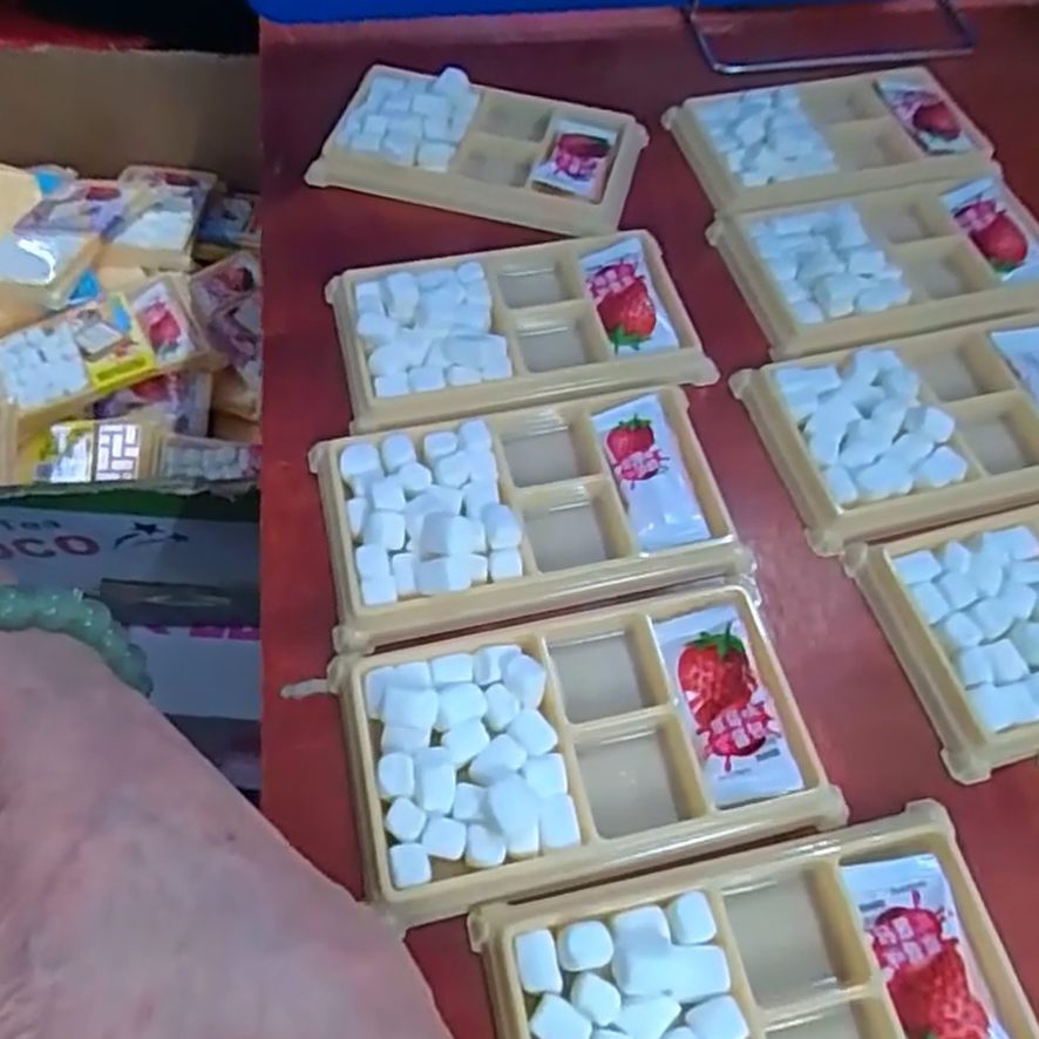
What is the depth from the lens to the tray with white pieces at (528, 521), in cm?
29.0
